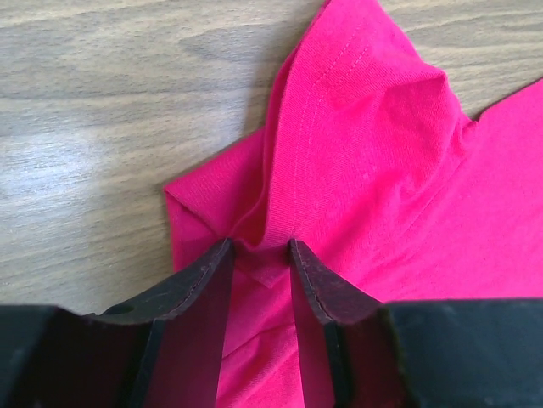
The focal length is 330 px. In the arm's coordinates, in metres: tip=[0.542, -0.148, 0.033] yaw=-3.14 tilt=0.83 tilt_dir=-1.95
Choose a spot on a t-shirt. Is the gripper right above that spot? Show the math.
T-shirt: pixel (416, 197)
Going straight down, the gripper lands at: (260, 244)
Error right in the picture ≈ 0.091 m
Error up in the picture ≈ 0.017 m
Picture right, in the arm's axes = (cos(yaw), sin(yaw)) = (cos(-3.14), sin(-3.14)) = (-1.000, -0.002)
Picture up, in the arm's axes = (-sin(yaw), cos(yaw)) = (0.002, -1.000)
Move = error right × picture right + error up × picture up = 0.091 × (-1.000, -0.002) + 0.017 × (0.002, -1.000) = (-0.091, -0.017) m
Goal = tip + move = (0.542, -0.148) + (-0.091, -0.017) = (0.451, -0.165) m
Distance to move = √((-0.091)² + (-0.017)²) = 0.093 m
Lined up (within 0.02 m)? 0.093 ≥ 0.02, so no
